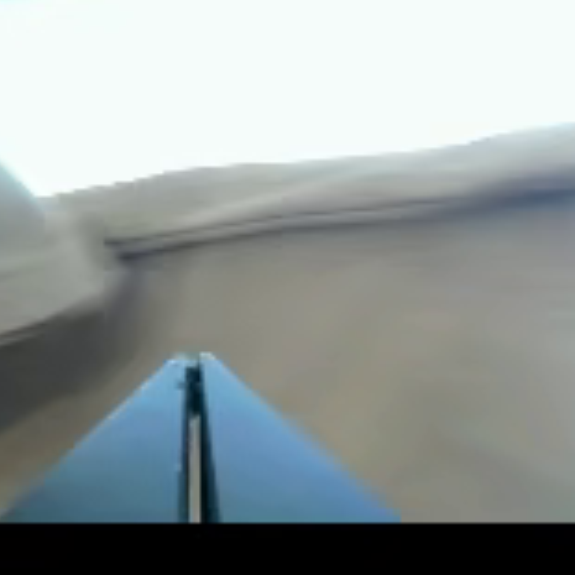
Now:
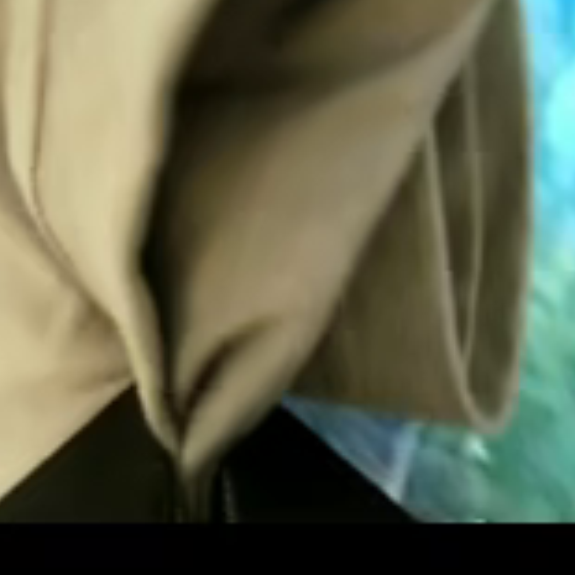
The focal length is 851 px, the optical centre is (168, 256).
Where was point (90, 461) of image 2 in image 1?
on the gripper
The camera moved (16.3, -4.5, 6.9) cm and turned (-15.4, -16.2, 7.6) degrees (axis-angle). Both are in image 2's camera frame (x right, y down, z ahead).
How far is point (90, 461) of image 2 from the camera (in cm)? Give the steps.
Match in image 1: it moves with the camera, so can't triangulate
Depth by eye ≈ 11.4 cm
